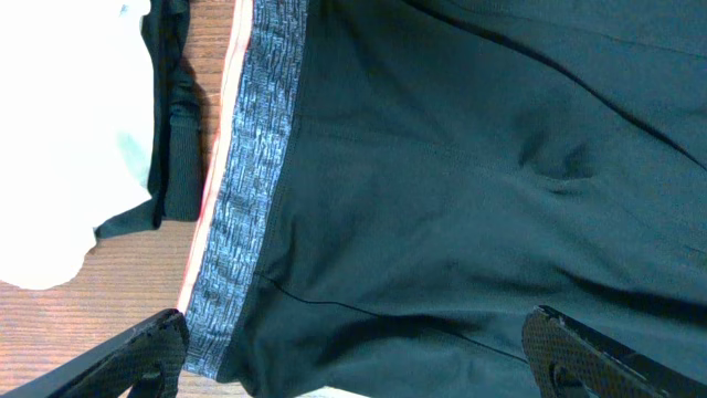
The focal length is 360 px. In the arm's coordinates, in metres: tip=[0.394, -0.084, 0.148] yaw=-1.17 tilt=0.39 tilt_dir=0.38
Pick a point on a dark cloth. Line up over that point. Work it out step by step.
Dark cloth: at (175, 180)
Spot straight below the gripper: (354, 232)
Offset right in the image ≈ -0.113 m
Offset up in the image ≈ 0.036 m
Image right, in the arm's axes = (cos(yaw), sin(yaw)) = (cos(-1.17), sin(-1.17)) = (0.390, -0.921)
Image up, in the arm's axes = (-sin(yaw), cos(yaw)) = (0.921, 0.390)
Move = offset right · image right + offset up · image up = -0.113 · (0.390, -0.921) + 0.036 · (0.921, 0.390) = (-0.011, 0.118) m
New position = tip + move = (0.394, -0.084) + (-0.011, 0.118) = (0.383, 0.034) m
Length of the move = √((-0.011)² + 0.118²) = 0.119 m
Lined up before the move (within 0.02 m)? 0.119 ≥ 0.02, so no
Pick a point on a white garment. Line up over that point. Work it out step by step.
White garment: at (77, 108)
Spot straight below the gripper: (354, 232)
Offset right in the image ≈ -0.141 m
Offset up in the image ≈ 0.073 m
Image right, in the arm's axes = (cos(yaw), sin(yaw)) = (cos(-1.17), sin(-1.17)) = (0.390, -0.921)
Image up, in the arm's axes = (-sin(yaw), cos(yaw)) = (0.921, 0.390)
Move = offset right · image right + offset up · image up = -0.141 · (0.390, -0.921) + 0.073 · (0.921, 0.390) = (0.012, 0.158) m
New position = tip + move = (0.394, -0.084) + (0.012, 0.158) = (0.406, 0.074) m
Length of the move = √(0.012² + 0.158²) = 0.158 m
Lined up before the move (within 0.02 m)? 0.158 ≥ 0.02, so no
